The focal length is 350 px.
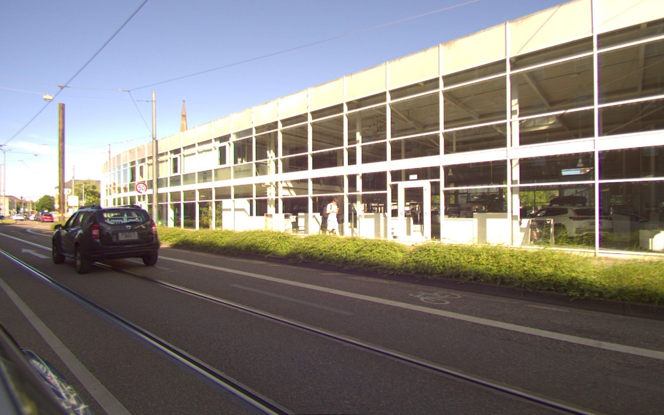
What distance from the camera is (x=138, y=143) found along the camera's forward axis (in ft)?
87.2

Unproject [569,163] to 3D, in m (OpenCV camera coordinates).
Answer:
(18.69, -3.22, 26.60)

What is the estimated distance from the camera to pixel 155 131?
2735cm

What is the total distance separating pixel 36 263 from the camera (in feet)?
34.0

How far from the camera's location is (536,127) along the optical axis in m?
21.0

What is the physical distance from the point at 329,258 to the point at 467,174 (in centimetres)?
3135

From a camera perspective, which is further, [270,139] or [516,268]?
[270,139]

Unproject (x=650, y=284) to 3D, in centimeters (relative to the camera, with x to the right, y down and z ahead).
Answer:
(465, 110, 496)

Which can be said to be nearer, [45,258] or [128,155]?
[45,258]

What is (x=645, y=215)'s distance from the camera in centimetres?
2506

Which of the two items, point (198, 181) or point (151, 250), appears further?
point (198, 181)

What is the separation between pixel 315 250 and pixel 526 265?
5066 millimetres

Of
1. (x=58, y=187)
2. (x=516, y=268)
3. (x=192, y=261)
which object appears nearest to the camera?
(x=516, y=268)

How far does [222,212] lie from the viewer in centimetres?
2283

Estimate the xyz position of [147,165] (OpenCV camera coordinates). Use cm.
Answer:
(-1530, -338, 2941)

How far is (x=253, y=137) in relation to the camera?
63.4 ft

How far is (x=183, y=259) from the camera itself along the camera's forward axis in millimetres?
10980

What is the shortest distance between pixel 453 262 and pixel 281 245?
17.9ft

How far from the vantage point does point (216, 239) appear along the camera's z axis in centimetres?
1289

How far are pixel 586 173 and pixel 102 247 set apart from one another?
36.1 m

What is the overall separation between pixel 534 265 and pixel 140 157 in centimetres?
3166

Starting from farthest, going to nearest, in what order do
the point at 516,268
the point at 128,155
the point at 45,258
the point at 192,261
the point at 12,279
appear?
1. the point at 128,155
2. the point at 45,258
3. the point at 192,261
4. the point at 12,279
5. the point at 516,268

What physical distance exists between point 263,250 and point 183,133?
1747 cm
